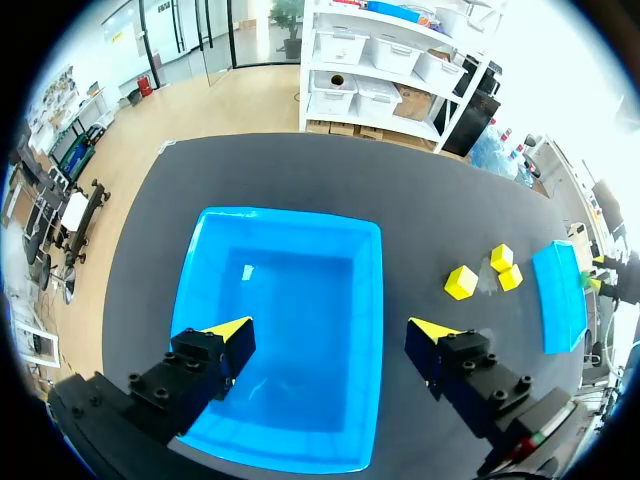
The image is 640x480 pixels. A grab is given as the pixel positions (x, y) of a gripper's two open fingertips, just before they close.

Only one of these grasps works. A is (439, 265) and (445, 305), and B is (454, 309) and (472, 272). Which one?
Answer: B

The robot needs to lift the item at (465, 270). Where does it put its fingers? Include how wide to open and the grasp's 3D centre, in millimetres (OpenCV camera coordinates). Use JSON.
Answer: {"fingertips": [[456, 265], [462, 303]], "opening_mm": 54, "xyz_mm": [178, 54, 245]}

